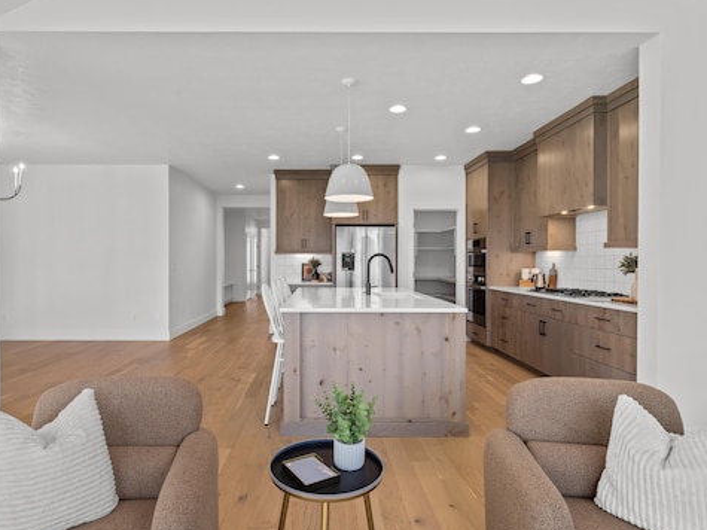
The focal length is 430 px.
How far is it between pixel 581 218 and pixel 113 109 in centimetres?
508

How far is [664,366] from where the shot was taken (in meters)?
2.83

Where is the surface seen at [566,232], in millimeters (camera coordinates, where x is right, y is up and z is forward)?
(2444, 374, 5098)

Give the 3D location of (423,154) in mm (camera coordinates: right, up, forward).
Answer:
(922, 1494, 5776)

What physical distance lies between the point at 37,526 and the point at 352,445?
3.09 feet

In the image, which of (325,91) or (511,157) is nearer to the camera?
(325,91)

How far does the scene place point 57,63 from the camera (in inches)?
116

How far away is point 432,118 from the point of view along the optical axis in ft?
14.3

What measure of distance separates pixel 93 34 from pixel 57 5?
0.26 meters

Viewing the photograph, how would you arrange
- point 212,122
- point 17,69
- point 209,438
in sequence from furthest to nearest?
point 212,122
point 17,69
point 209,438

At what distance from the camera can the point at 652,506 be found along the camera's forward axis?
4.24 ft

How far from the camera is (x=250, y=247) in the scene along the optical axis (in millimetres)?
12471

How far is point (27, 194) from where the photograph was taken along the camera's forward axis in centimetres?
593

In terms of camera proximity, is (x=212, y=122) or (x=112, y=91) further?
(x=212, y=122)

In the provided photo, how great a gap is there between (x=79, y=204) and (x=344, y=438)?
619cm

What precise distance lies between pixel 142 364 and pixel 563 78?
5.04 m

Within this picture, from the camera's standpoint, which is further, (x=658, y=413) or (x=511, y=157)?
(x=511, y=157)

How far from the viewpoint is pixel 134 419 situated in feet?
4.86

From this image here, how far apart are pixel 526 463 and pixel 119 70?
3544 millimetres

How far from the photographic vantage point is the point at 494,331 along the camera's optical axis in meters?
5.67

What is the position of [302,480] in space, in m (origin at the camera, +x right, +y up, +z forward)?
(-0.17, -0.71, 1.41)

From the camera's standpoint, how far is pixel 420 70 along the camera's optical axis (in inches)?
128

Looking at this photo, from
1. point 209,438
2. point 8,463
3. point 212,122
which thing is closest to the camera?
point 8,463
